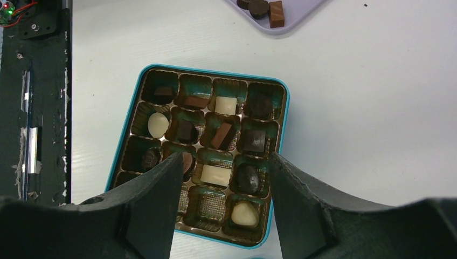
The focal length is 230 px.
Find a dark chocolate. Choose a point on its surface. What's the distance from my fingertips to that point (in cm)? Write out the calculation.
Where the fingertips would meet: at (224, 156), depth ≈ 15.0 cm
Dark chocolate: at (248, 180), depth ≈ 26.9 cm
Ahead = object depth - fingertip depth = 26.9 - 15.0 = 11.9 cm
Right of the fingertips ≈ 2.6 cm
Down from the fingertips ≈ 4.1 cm
Distance = √(ahead² + right² + down²) = √(11.9² + 2.6² + 4.1²) = 12.9 cm
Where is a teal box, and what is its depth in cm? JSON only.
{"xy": [208, 199], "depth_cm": 28.1}
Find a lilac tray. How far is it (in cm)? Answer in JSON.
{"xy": [300, 11], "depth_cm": 34.3}
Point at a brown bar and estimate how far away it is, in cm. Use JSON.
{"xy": [278, 15], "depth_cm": 32.8}
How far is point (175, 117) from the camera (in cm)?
28.7
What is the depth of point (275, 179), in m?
0.125
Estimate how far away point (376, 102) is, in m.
0.300
